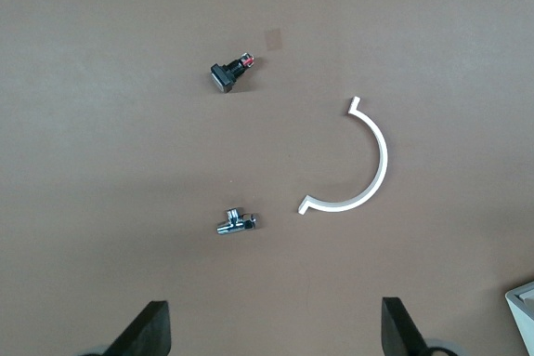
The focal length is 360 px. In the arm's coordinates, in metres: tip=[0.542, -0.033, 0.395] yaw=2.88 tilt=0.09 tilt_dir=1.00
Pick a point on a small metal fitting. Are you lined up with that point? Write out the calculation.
Small metal fitting: at (236, 223)
Spot straight below the gripper: (300, 167)
Gap right in the image ≈ -0.100 m
Gap up in the image ≈ -0.085 m
Image right, in the arm's axes = (cos(yaw), sin(yaw)) = (cos(2.88), sin(2.88)) = (-0.966, 0.259)
Image up, in the arm's axes = (-sin(yaw), cos(yaw)) = (-0.259, -0.966)
Move = gap right × image right + gap up × image up = -0.100 × (-0.966, 0.259) + (-0.085) × (-0.259, -0.966) = (0.119, 0.056) m
New position = tip + move = (0.542, -0.033) + (0.119, 0.056) = (0.661, 0.023) m
Length of the move = √(0.119² + 0.056²) = 0.132 m
Lined up (within 0.02 m)? 0.132 ≥ 0.02, so no
